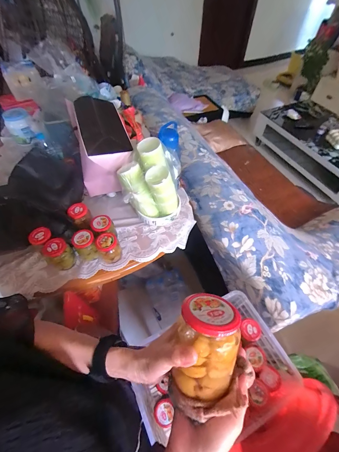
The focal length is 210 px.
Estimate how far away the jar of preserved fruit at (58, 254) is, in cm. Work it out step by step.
Edges: (47, 241), (72, 267)
True span ~ 12.9 cm
Apparent span = sqrt((72 - 47)**2 + (267 - 241)**2) = 36 px
Depth = focal length * true span / apparent span = 210 * 12.9 / 36 = 75.2 cm
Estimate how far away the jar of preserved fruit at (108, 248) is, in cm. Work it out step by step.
Edges: (103, 233), (114, 262)
True span ~ 11.5 cm
Apparent span = sqrt((114 - 103)**2 + (262 - 233)**2) = 31 px
Depth = focal length * true span / apparent span = 210 * 11.5 / 31 = 77.9 cm
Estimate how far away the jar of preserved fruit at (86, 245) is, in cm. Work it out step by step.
Edges: (81, 229), (88, 261)
True span ~ 11.7 cm
Apparent span = sqrt((88 - 81)**2 + (261 - 229)**2) = 33 px
Depth = focal length * true span / apparent span = 210 * 11.7 / 33 = 74.5 cm
